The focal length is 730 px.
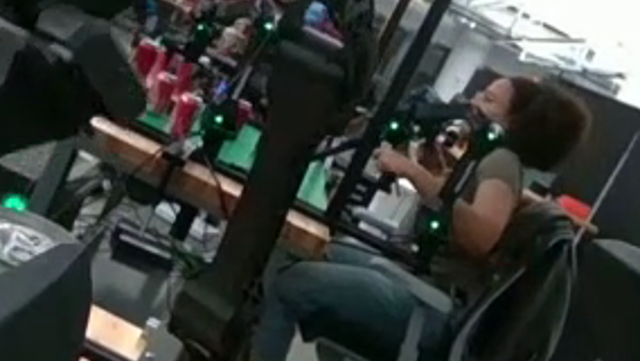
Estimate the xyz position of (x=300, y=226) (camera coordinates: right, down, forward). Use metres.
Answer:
(-0.050, 0.111, 1.798)

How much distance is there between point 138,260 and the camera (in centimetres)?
264.7

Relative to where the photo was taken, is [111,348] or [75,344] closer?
[75,344]

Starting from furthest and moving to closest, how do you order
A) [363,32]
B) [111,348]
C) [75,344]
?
[111,348] → [363,32] → [75,344]

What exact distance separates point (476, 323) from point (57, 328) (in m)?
2.068

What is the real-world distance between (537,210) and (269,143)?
4.994 feet

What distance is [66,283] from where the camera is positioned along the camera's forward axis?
9.5 cm

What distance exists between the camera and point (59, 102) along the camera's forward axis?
331mm

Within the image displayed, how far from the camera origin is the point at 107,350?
2.598ft

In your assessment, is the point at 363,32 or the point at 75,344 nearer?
the point at 75,344

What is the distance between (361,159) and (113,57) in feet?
5.768

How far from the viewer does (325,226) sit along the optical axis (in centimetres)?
192.6

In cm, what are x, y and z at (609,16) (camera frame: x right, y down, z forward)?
(195.2, -111.2, 500.9)

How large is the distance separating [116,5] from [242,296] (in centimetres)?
37.8

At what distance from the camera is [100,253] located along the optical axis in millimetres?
2722

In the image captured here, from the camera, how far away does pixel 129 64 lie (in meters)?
0.320

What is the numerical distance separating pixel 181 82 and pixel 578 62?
375.6 centimetres

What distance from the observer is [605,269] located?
0.104 meters

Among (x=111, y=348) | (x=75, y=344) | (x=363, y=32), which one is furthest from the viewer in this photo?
(x=111, y=348)

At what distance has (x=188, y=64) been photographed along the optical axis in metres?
2.110

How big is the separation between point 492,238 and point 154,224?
1.342 metres

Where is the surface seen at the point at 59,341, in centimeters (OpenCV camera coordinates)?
(-3.4, 2.1, 9.3)
